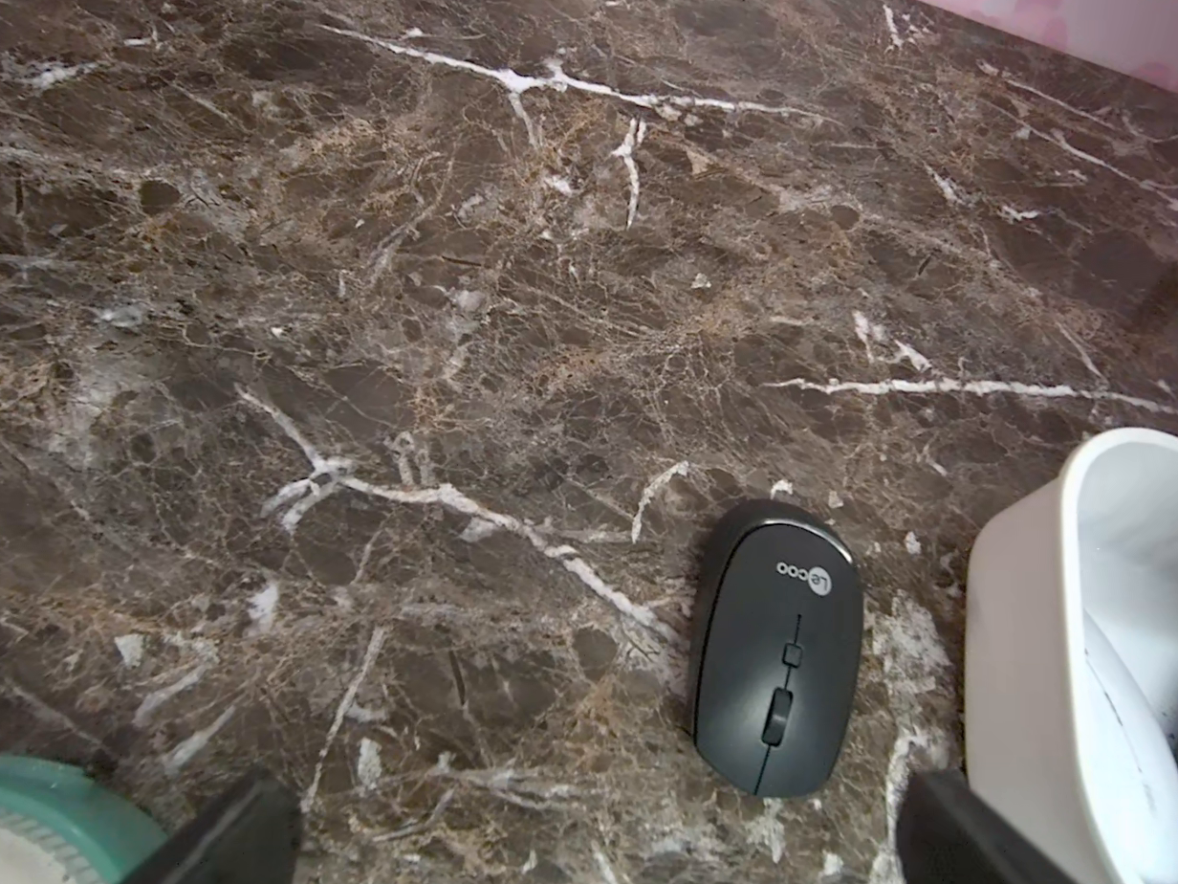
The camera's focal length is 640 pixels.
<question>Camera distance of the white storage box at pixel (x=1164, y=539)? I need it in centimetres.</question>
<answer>About 27.5 centimetres</answer>
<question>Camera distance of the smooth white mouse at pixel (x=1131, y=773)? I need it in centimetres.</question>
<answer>About 21.6 centimetres</answer>
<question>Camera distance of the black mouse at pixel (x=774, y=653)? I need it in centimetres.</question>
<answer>About 21.5 centimetres</answer>
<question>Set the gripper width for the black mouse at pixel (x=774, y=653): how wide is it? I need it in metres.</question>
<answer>About 0.057 metres</answer>
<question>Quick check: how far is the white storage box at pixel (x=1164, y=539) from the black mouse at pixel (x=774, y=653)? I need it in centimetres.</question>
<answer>About 19.5 centimetres</answer>
